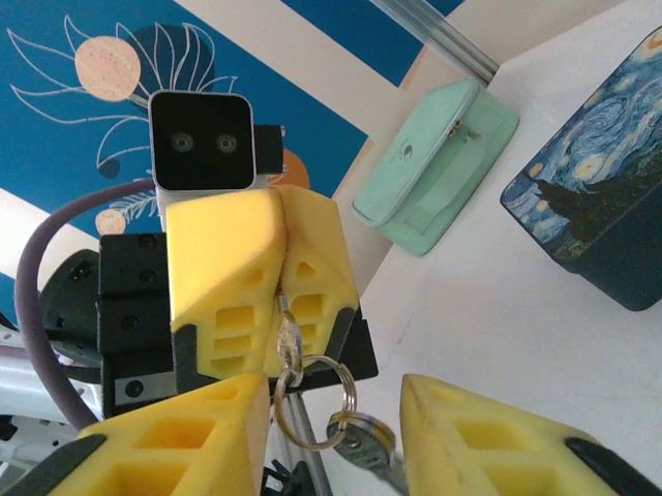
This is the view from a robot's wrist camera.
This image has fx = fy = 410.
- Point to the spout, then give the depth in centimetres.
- No spout in view, so I can't say.
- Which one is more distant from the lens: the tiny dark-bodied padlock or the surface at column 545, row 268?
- This image doesn't seem to have a tiny dark-bodied padlock in it.
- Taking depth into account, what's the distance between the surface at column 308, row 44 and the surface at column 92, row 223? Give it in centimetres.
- 49.5 centimeters
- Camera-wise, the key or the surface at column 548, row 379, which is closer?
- the key
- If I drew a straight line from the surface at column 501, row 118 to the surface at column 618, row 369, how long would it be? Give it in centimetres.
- 39.2 centimeters
